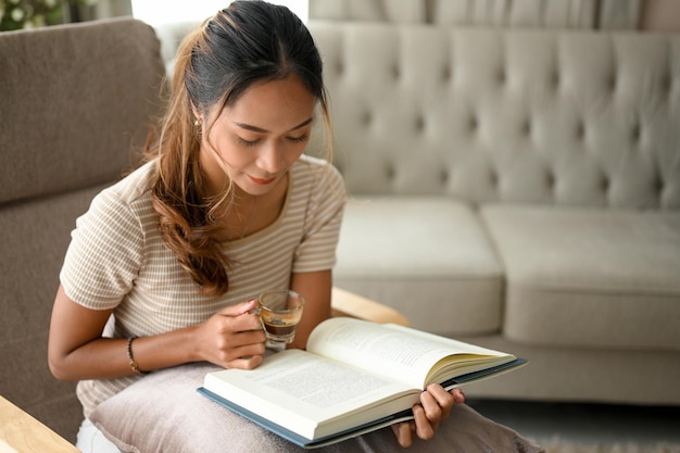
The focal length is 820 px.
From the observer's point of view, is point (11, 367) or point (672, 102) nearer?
point (11, 367)

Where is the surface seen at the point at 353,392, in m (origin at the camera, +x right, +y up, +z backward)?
(0.02, -0.23, -1.12)

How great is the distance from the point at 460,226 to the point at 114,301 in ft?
4.77

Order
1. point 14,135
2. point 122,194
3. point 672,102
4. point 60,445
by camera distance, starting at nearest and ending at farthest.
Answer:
point 60,445 → point 122,194 → point 14,135 → point 672,102

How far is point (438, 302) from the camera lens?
2268 millimetres

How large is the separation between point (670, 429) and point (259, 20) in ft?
6.11

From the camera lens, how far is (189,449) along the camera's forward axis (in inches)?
43.8

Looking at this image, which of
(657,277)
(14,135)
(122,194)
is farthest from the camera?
(657,277)

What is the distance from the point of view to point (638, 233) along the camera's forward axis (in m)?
2.54

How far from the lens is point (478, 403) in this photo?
2.52 m

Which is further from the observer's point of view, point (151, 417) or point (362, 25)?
point (362, 25)

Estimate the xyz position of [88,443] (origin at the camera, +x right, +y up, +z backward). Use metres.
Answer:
(-0.41, -0.36, -1.35)

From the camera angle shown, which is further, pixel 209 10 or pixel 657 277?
pixel 209 10

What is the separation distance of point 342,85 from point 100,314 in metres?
1.66

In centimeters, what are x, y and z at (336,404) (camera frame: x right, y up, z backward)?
(0, -23, -107)

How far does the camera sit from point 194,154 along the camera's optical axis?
134 centimetres

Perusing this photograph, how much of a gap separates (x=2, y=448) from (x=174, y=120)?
0.57 meters

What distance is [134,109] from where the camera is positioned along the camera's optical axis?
1.71 m

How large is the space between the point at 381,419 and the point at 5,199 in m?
0.85

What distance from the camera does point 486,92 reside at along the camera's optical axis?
278 cm

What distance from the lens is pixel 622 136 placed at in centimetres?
276

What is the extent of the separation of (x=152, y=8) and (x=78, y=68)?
1.49m

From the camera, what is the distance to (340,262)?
2281 millimetres
